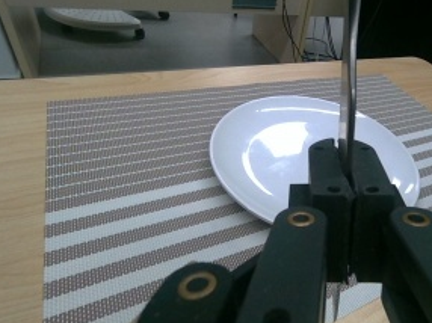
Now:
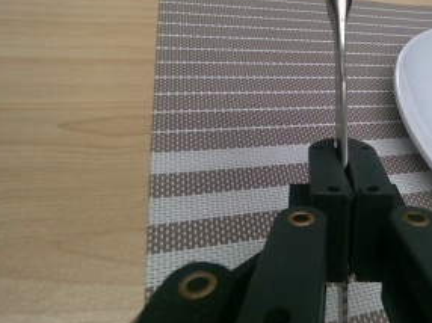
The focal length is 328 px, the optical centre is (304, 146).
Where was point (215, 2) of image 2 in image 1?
[91, 108]
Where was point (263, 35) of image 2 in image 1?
[128, 126]
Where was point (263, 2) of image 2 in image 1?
[129, 102]
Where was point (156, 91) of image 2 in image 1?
[48, 175]
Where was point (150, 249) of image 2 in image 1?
[45, 265]
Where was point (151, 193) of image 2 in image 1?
[45, 236]
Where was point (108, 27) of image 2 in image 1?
[7, 140]
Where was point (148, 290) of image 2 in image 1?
[45, 285]
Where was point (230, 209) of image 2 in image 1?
[99, 235]
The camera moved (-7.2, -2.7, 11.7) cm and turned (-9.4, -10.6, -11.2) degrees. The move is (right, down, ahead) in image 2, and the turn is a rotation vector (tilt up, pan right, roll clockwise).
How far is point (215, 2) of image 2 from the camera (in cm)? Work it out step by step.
Match in image 1: (91, 108)
Lens distortion: small
Corrected for the turn = (91, 108) rotated by (9.4, 10.6, 11.2) degrees = (177, 25)
Parallax in x = 177 - 215 = -38 px
Pixels from centre = 177 - 304 = -127 px
Depth = (focal length × move right - pixels from centre × move ahead) / parallax = (328 × (-7.2) - (-127) × 11.7) / (-38) = (-2361.6 - (-1485.9)) / (-38) = -875.7 / (-38) = 23.0 cm
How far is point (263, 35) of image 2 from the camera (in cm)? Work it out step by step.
Match in image 1: (128, 126)
Lens distortion: small
Corrected for the turn = (128, 126) rotated by (9.4, 10.6, 11.2) degrees = (207, 48)
Parallax in x = 207 - 263 = -56 px
Pixels from centre = 207 - 304 = -97 px
Depth = (focal length × move right - pixels from centre × move ahead) / parallax = (328 × (-7.2) - (-97) × 11.7) / (-56) = (-2361.6 - (-1134.9)) / (-56) = -1226.7 / (-56) = 21.9 cm
